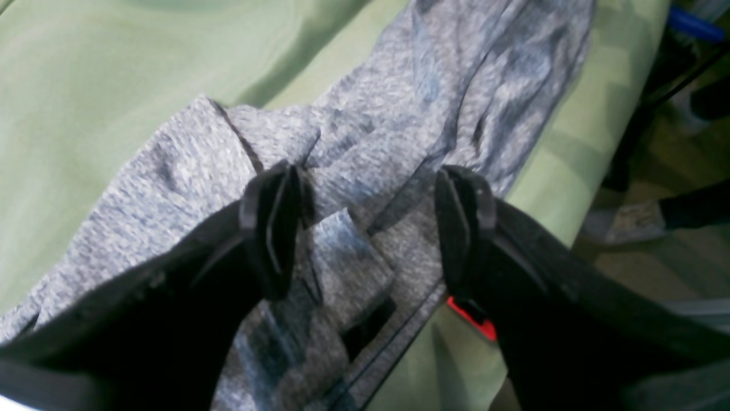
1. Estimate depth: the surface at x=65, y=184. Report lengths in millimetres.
Around 167 millimetres.
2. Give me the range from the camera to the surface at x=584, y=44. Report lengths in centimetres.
Around 20.2 centimetres.
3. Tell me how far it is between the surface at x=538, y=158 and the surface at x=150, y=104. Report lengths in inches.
Around 9.1 inches.
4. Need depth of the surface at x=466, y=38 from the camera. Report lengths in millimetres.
Around 177 millimetres.
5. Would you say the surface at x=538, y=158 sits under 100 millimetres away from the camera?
No.
